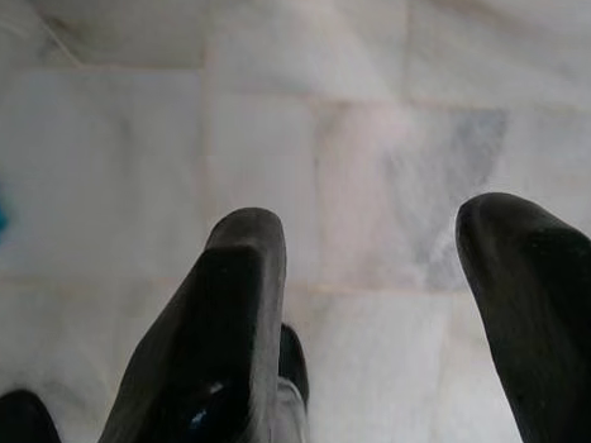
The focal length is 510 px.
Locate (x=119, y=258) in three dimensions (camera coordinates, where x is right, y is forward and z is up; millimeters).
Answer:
(-225, 660, -48)

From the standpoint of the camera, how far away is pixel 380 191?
2.198 feet

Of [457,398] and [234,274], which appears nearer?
[234,274]

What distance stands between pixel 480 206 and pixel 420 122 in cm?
61.6

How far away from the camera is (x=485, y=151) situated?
0.679 meters

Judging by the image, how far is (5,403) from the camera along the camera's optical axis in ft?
2.085

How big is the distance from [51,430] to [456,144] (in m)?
0.627

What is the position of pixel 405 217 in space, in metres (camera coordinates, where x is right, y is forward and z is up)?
(0.145, 0.665, 0.006)

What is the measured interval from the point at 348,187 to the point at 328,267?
0.108 meters

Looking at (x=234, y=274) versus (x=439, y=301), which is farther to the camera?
(x=439, y=301)

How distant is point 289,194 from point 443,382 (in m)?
0.309

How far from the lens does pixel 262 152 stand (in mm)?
679

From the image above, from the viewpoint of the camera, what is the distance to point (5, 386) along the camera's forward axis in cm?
64.1

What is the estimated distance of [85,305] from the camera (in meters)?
0.652

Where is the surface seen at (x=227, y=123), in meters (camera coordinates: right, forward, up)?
(-0.091, 0.685, 0.132)

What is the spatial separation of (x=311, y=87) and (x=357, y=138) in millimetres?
94

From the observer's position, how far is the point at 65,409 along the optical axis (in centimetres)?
63.7

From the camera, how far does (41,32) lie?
0.744 m

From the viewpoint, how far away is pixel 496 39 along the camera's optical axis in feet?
2.344

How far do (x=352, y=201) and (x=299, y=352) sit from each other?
0.204 metres

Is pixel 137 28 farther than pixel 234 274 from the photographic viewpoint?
Yes
